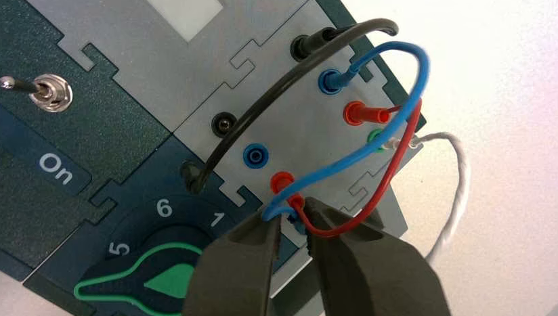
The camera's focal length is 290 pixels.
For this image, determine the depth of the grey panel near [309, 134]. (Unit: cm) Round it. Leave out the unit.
16
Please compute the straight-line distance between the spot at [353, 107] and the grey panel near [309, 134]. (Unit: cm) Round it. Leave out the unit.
3
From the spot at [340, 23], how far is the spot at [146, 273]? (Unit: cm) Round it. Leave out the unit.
16
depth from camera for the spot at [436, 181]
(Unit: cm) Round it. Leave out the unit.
29
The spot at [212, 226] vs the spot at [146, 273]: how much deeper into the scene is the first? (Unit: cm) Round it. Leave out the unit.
2
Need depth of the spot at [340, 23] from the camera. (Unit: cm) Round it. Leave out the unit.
15
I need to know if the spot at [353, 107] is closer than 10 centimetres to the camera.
No
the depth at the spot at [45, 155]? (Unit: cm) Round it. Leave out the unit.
13
